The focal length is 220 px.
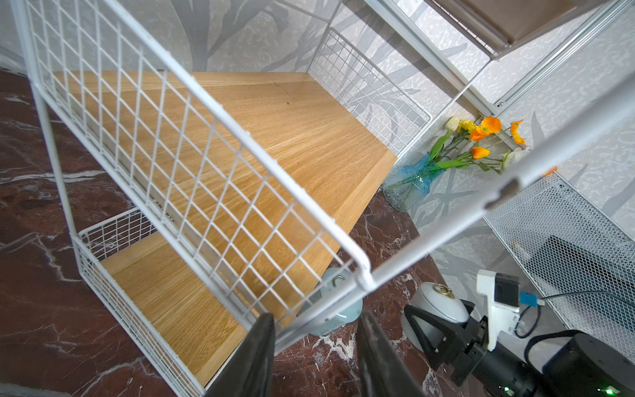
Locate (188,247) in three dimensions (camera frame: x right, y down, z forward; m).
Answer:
(-0.067, 0.024, 0.117)

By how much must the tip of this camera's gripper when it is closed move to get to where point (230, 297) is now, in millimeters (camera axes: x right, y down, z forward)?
(-45, -2, 19)

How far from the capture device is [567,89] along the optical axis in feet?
2.00

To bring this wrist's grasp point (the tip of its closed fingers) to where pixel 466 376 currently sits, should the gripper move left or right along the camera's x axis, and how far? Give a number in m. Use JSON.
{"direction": "right", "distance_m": 0.195}

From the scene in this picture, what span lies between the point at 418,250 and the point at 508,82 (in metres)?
0.88

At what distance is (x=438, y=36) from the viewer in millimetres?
528

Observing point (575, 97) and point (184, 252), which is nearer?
point (184, 252)

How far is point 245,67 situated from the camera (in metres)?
0.48

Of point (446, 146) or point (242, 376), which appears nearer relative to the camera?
point (242, 376)

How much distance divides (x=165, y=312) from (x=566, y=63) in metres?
1.06

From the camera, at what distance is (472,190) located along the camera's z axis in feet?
2.49

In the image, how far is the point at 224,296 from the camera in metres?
0.11

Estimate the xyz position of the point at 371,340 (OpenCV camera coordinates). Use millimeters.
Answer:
(19, 45, 75)

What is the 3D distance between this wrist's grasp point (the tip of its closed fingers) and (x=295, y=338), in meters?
0.01

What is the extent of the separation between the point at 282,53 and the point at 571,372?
626mm

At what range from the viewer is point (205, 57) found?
1.463ft

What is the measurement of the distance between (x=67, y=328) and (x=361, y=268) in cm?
34.5

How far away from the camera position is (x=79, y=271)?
0.26 metres

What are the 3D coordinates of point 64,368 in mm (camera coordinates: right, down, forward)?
(-250, 159, 221)

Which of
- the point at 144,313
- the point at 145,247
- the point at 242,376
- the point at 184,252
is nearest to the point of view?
the point at 242,376

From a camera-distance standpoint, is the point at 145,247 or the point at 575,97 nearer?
the point at 145,247

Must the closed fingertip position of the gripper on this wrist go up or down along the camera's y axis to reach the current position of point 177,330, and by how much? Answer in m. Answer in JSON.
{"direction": "down", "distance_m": 0.104}

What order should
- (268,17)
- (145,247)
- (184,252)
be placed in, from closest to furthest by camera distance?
(184,252), (145,247), (268,17)

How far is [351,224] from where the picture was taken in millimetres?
187

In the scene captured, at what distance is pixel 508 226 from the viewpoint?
1.948 feet

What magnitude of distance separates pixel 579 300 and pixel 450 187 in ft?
1.42
